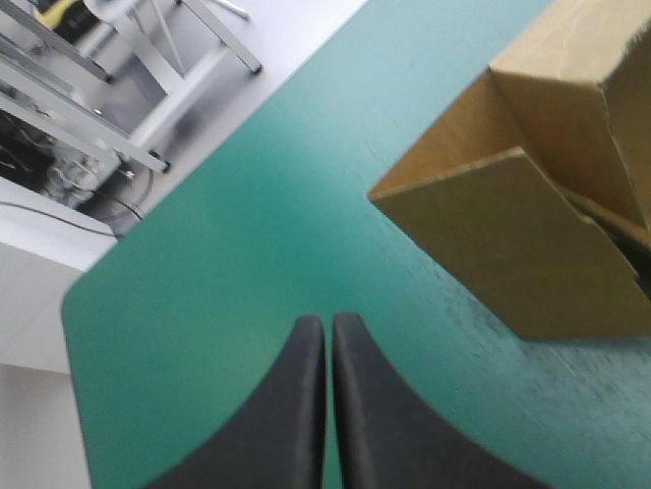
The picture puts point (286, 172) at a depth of 0.58 m.
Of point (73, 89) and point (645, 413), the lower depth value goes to point (645, 413).
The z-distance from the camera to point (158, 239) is 0.65 m.
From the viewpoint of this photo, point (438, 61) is 0.53 m away.
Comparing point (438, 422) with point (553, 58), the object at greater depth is point (553, 58).
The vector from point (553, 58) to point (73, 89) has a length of 3.38 m.
